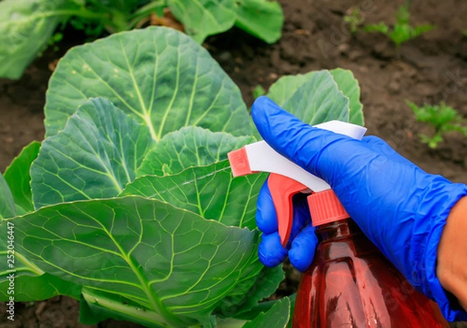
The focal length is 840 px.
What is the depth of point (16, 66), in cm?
98.2
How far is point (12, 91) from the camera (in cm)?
103.1
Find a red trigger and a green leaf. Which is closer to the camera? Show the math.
Red trigger: at (284, 202), depth: about 59.7 cm
Green leaf: at (148, 82), depth: about 78.8 cm
Depths: 59.7 < 78.8
Closer to the camera: red trigger
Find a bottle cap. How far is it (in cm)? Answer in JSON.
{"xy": [325, 208], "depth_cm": 57.7}
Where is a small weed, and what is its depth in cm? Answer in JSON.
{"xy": [399, 28], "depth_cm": 107.7}
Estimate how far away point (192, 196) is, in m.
0.62
